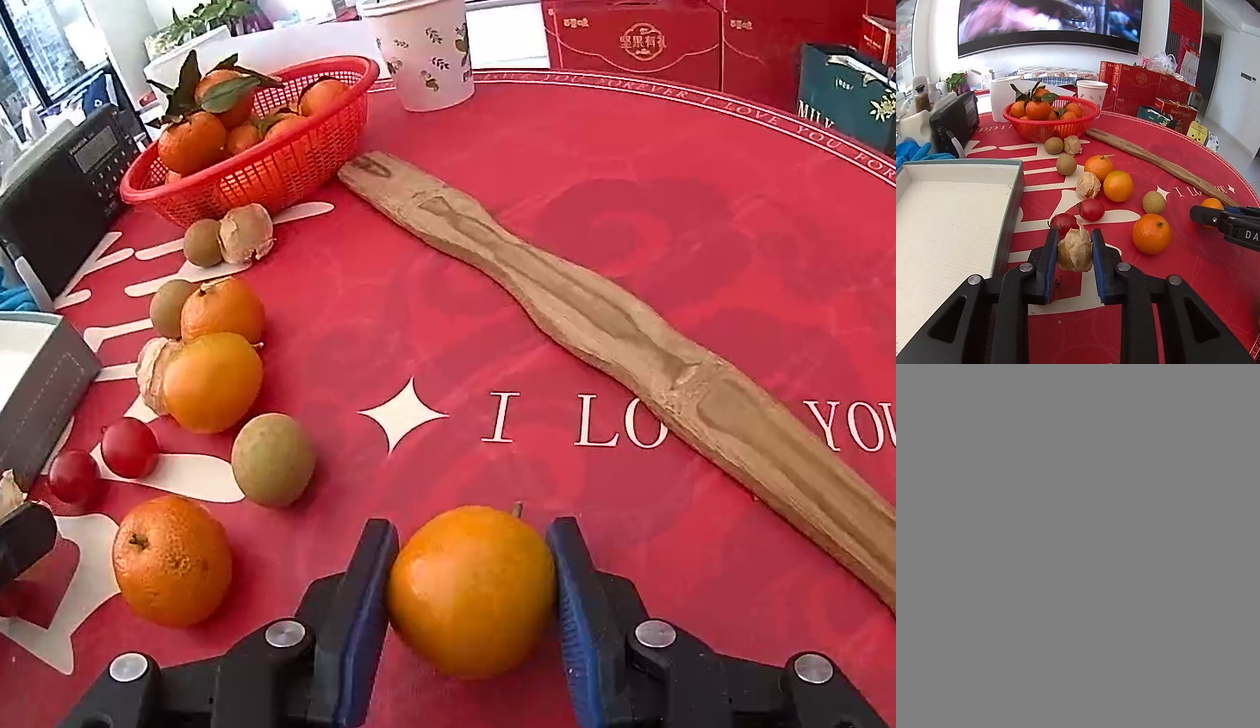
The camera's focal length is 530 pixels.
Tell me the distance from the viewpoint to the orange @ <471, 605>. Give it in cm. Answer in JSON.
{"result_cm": 8.9}

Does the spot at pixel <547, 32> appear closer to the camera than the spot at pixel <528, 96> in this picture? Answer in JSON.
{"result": false}

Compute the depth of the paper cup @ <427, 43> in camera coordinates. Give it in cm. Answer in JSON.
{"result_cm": 29.1}

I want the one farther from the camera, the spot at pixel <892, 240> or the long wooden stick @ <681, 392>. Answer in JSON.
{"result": "spot at pixel <892, 240>"}

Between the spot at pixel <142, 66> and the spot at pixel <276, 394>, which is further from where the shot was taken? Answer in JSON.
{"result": "spot at pixel <142, 66>"}

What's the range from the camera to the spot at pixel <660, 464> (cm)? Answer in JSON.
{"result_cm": 13.6}

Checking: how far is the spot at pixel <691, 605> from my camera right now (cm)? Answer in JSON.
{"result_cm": 10.9}

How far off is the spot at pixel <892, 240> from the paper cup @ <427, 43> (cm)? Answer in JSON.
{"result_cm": 28.1}

